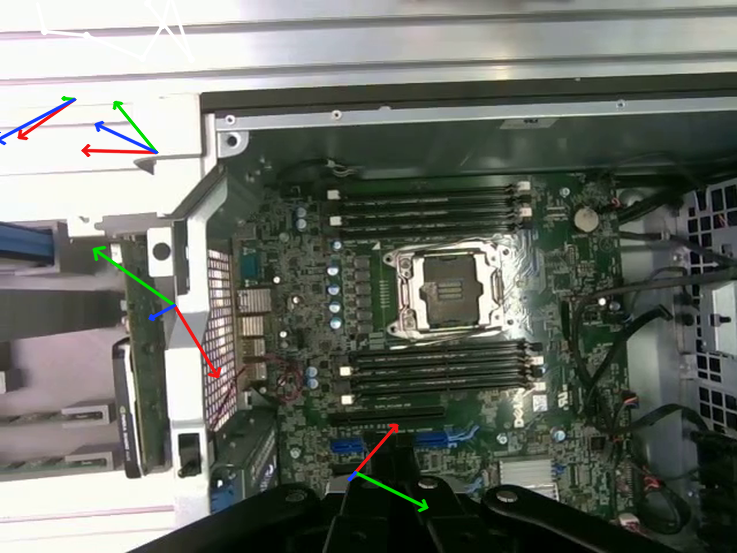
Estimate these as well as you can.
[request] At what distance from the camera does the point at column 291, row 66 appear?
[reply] approx. 0.384 meters
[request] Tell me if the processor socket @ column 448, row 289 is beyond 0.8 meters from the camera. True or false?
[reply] false
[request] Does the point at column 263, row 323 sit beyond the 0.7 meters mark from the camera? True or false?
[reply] false
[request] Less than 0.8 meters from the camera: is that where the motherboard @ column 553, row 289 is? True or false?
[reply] true
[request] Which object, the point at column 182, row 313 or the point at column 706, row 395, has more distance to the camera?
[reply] the point at column 706, row 395
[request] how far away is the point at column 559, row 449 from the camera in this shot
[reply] approx. 0.362 meters
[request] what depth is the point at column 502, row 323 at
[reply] approx. 0.361 meters
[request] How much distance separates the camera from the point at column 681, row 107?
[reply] approx. 0.219 meters
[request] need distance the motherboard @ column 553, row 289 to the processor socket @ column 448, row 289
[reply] approx. 0.086 meters
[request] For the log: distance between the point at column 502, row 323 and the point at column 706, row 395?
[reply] approx. 0.171 meters
